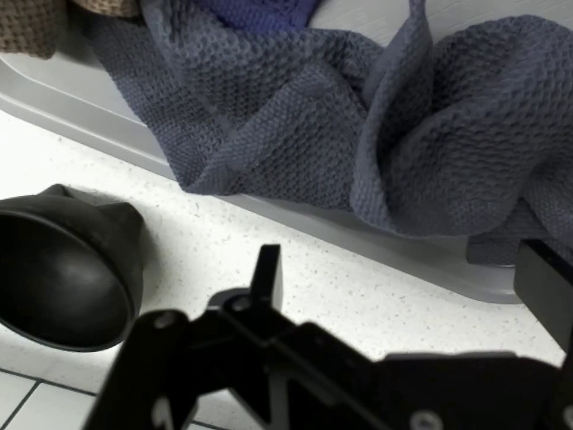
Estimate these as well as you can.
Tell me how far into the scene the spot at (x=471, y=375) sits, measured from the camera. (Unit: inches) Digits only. 3.3
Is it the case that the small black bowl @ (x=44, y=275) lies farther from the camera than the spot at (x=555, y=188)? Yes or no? yes
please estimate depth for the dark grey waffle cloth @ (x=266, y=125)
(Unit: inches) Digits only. 8.4
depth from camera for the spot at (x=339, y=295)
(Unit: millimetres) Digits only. 325
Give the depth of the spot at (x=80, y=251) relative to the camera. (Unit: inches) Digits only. 13.1
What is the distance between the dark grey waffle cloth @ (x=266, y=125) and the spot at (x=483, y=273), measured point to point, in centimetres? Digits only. 17.1
